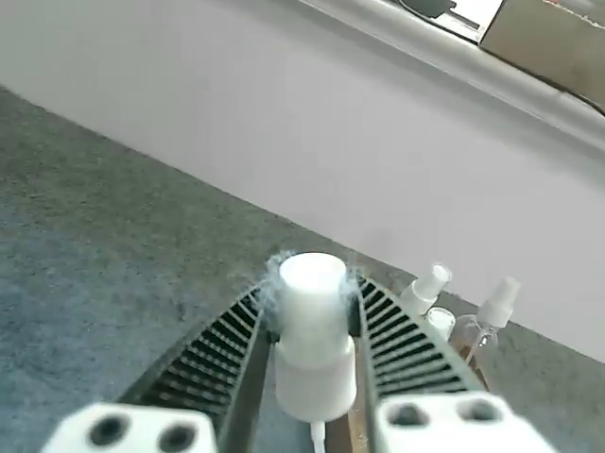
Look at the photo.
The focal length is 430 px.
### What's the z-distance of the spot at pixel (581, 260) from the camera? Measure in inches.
about 19.9 in

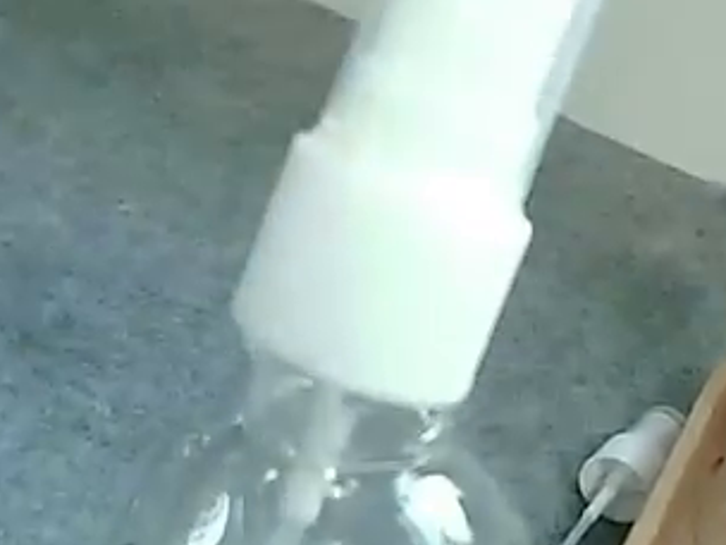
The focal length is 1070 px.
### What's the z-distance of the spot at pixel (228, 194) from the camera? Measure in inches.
about 18.3 in

